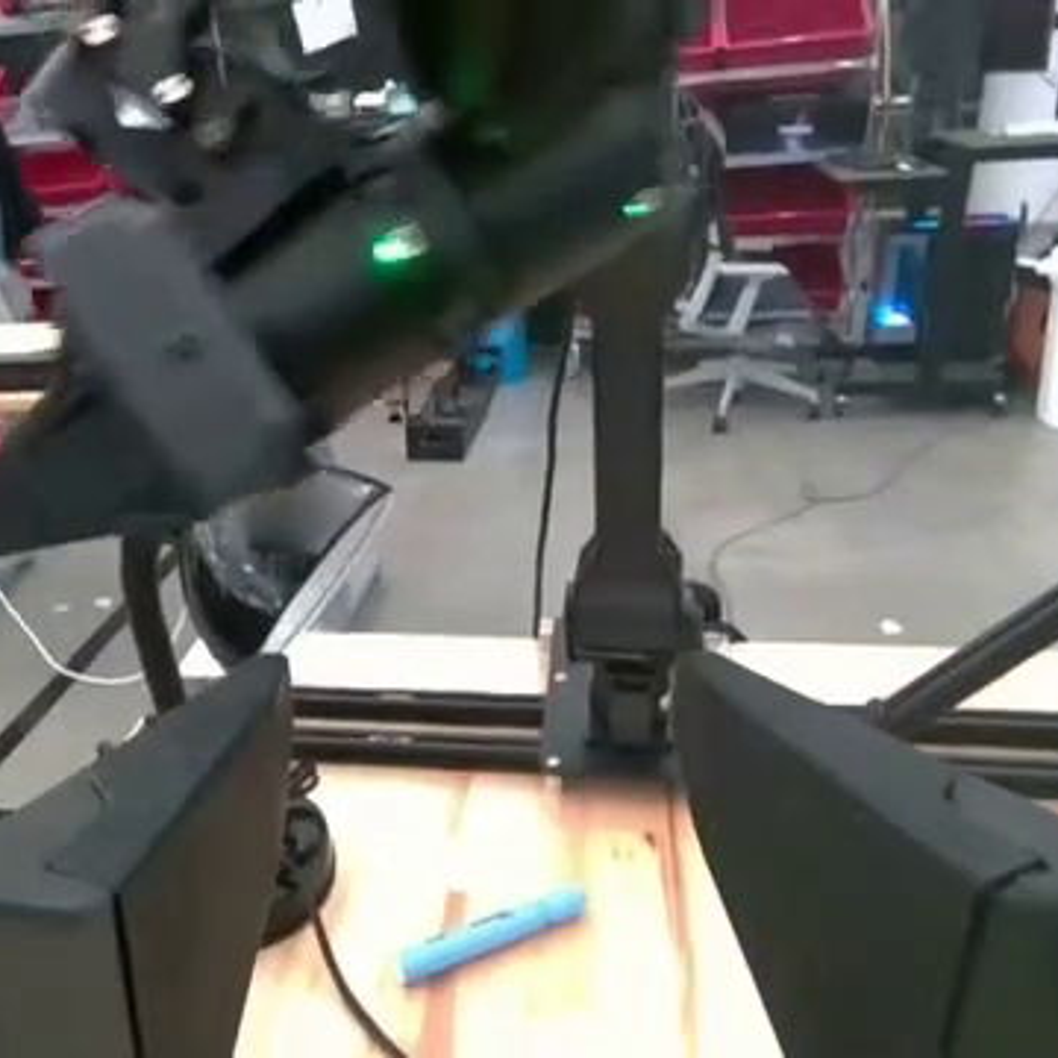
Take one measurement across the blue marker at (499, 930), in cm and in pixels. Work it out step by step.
Actual size ≈ 11.5 cm
Edges: (405, 970), (584, 895)
Apparent size = √((584 - 405)² + (970 - 895)²) = 194 px
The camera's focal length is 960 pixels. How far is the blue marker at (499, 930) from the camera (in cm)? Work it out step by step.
Depth = focal length · actual size / apparent size = 960 · 11.5 / 194 = 56.9 cm
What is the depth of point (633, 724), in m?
0.67
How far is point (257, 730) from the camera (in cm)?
8.6
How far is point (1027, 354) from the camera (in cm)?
354.1
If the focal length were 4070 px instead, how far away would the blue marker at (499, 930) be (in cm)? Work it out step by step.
Depth = focal length · actual size / apparent size = 4070 · 11.5 / 194 = 241.3 cm
